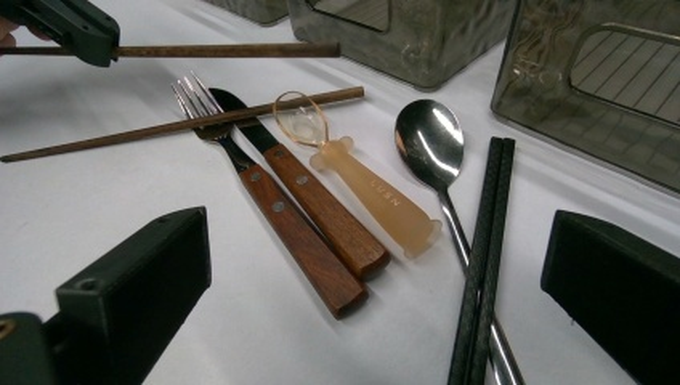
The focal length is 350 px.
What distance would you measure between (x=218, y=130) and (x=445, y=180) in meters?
0.144

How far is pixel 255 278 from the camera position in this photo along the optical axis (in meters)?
0.154

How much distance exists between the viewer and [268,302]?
14.6 centimetres

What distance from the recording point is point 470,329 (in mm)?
127

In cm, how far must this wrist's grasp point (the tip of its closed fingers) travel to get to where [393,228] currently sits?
4.3

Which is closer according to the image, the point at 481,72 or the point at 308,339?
the point at 308,339

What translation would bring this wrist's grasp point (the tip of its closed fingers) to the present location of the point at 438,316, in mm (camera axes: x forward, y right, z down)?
(22, 29, 41)

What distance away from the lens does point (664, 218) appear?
0.148 m

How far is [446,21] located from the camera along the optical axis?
198mm

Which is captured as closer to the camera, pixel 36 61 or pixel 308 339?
pixel 308 339

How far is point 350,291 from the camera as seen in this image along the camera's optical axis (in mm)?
135

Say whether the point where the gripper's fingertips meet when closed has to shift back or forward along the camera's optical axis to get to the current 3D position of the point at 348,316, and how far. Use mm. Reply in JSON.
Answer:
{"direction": "forward", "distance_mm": 26}

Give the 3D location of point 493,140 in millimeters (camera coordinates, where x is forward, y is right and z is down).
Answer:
(184, 81, -28)

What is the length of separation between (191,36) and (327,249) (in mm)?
296

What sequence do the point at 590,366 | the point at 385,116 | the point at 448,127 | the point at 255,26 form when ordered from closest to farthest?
1. the point at 590,366
2. the point at 448,127
3. the point at 385,116
4. the point at 255,26

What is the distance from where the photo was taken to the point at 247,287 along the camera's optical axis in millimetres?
152

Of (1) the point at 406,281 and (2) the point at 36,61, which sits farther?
(2) the point at 36,61

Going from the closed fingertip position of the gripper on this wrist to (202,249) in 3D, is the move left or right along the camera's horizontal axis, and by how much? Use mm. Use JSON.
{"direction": "left", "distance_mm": 41}

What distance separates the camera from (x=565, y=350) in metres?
0.121

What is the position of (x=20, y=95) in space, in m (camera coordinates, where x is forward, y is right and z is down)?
(0.306, -0.282, -0.086)

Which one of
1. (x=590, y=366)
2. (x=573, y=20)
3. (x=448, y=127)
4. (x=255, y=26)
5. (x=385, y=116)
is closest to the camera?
(x=590, y=366)

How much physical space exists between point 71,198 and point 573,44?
0.907 feet

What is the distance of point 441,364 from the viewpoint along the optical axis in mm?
123

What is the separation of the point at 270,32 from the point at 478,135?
221 mm

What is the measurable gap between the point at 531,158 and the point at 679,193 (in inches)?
2.38

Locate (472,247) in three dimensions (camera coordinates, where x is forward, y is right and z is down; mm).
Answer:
(149, 57, 24)

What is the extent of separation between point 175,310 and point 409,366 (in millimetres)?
87
